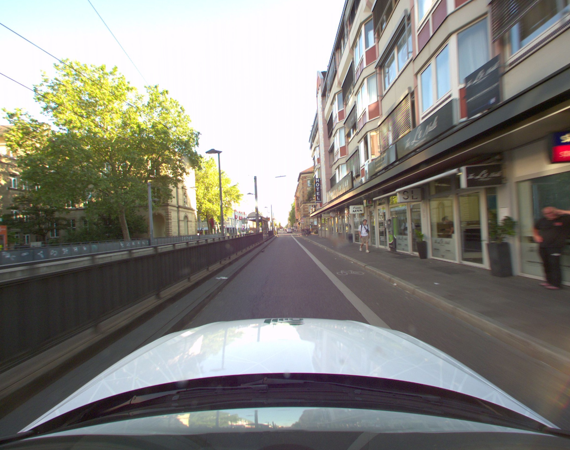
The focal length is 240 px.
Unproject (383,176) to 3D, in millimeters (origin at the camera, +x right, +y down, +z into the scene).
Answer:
(4074, -2003, 10123)

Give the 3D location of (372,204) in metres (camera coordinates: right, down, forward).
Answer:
(5.11, -1.18, 14.18)

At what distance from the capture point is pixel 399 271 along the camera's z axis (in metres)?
7.30

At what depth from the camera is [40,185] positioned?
2068 cm

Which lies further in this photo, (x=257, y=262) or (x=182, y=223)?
(x=182, y=223)

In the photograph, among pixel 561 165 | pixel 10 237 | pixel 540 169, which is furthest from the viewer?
pixel 10 237

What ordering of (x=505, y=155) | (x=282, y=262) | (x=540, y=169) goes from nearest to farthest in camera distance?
1. (x=540, y=169)
2. (x=505, y=155)
3. (x=282, y=262)

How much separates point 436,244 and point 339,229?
15502 millimetres

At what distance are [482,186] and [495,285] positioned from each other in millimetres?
2334

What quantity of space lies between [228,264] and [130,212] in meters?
29.2

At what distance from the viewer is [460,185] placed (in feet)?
19.6

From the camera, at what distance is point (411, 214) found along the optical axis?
11798 millimetres

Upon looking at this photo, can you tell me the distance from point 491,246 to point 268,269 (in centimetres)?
666

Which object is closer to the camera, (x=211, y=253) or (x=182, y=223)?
(x=211, y=253)

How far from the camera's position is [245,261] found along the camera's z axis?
34.6 ft

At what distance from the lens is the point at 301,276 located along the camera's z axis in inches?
296

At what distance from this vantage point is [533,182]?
18.8 ft

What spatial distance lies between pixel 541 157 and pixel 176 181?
3901 centimetres

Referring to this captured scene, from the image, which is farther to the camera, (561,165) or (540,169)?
(540,169)

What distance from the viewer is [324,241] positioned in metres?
23.9

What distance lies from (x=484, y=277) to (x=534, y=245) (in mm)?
1254

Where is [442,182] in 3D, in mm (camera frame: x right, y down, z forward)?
(5399, -1446, 8368)

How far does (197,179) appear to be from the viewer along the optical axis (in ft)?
188
